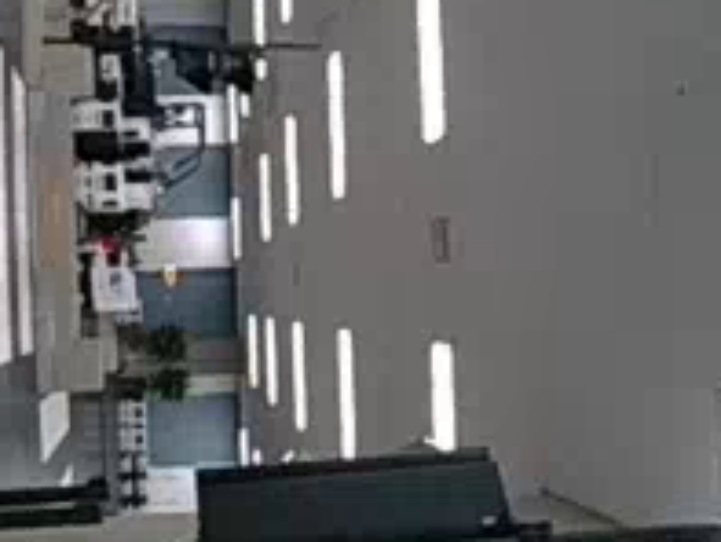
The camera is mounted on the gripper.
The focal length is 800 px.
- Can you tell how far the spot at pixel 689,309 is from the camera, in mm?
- Looks like 2558 millimeters.
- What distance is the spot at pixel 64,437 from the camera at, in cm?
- It's 683.6 centimeters away.
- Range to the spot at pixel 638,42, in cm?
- It's about 277.3 centimeters away.
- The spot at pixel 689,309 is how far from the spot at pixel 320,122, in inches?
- They're about 194.1 inches apart.
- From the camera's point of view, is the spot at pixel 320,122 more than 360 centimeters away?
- Yes
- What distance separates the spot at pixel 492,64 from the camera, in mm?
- Estimated at 3805 millimeters.
